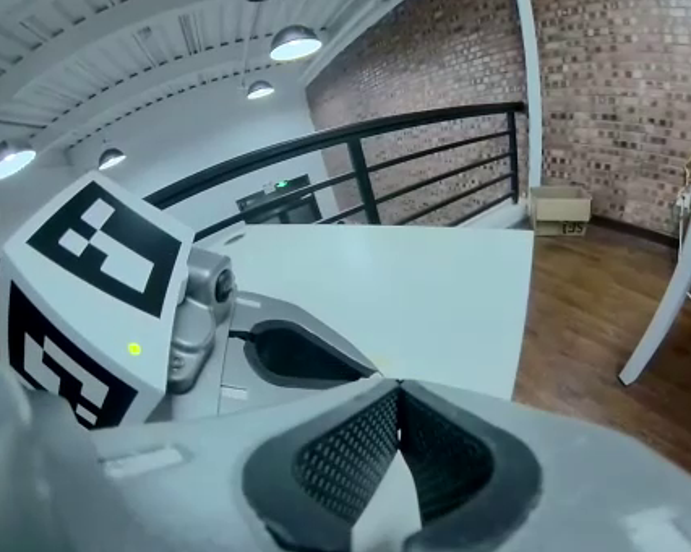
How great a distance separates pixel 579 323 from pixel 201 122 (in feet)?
20.230

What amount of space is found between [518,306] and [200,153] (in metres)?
5.845

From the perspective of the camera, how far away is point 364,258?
1.212 ft

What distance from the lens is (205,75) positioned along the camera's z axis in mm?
3601

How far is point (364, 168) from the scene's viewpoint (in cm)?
113.3

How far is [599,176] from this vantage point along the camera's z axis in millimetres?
1072

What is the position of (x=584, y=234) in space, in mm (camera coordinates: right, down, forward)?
(1680, -275, 1205)

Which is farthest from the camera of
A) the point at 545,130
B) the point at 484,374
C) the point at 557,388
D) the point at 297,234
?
the point at 545,130

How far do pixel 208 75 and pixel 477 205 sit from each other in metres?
5.231

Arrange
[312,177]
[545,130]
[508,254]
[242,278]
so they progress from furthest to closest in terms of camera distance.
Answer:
[312,177] → [545,130] → [242,278] → [508,254]

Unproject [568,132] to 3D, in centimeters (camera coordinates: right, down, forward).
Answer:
(157.6, -105.5, 113.2)

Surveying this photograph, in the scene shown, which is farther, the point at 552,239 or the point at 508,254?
the point at 552,239

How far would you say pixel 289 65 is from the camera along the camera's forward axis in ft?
13.828

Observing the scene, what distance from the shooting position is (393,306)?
25.9 cm

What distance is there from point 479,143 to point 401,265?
2.342 m

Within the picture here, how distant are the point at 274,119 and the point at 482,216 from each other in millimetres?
4966

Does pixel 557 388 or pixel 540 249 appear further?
pixel 540 249

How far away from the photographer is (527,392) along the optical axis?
0.753 meters

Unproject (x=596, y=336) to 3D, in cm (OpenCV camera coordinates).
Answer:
(110.0, 30.8, 73.4)

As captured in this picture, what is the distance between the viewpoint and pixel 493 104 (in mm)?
1254

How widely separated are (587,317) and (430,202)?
2.395 metres

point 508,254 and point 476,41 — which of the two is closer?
point 508,254

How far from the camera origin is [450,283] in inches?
10.14
